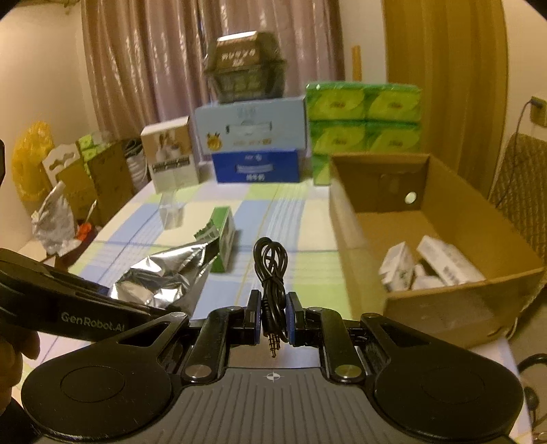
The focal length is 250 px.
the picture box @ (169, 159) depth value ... 24.6 inches
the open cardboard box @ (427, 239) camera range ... 13.3 inches
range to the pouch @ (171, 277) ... 7.3 inches
